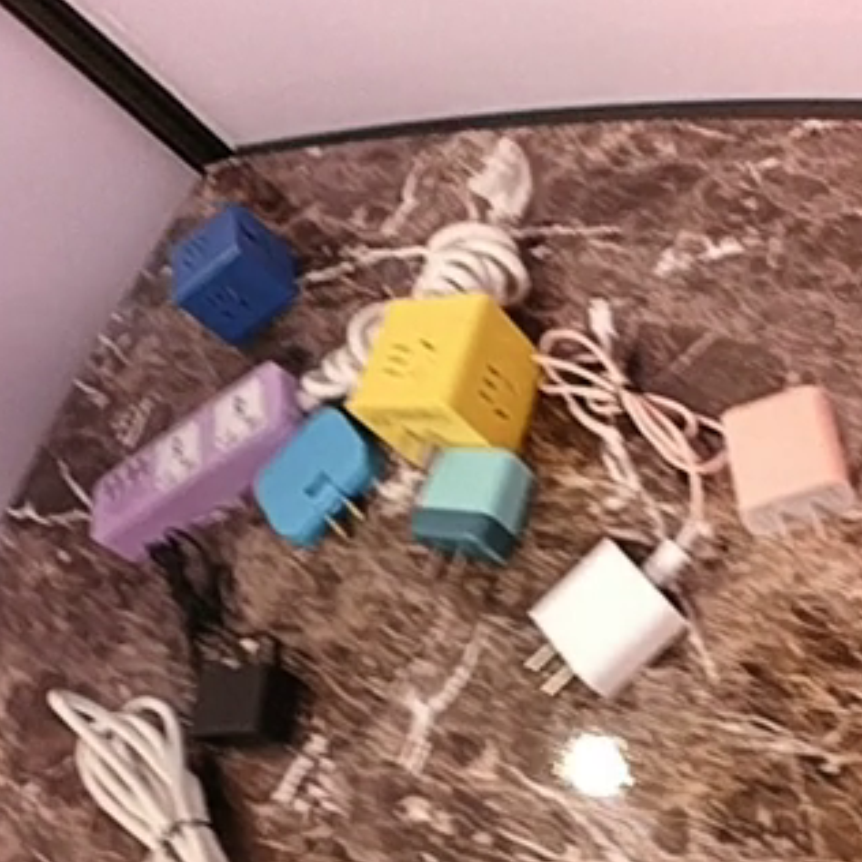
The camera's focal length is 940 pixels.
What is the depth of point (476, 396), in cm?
39.5
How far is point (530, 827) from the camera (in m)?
0.340
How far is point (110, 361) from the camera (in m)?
0.720
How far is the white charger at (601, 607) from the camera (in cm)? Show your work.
True size ≈ 4.4 cm
Endpoints: (570, 574), (650, 659)
Size in pixels = sqrt((650 - 570)^2 + (659 - 574)^2) = 117 px
Distance from the camera = focal length * true size / size in pixels = 940 * 4.4 / 117 = 35.4 cm
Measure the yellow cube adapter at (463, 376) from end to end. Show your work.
True size ≈ 8.2 cm
Endpoints: (359, 386), (538, 369)
Size in pixels = sqrt((538 - 359)^2 + (386 - 369)^2) = 180 px
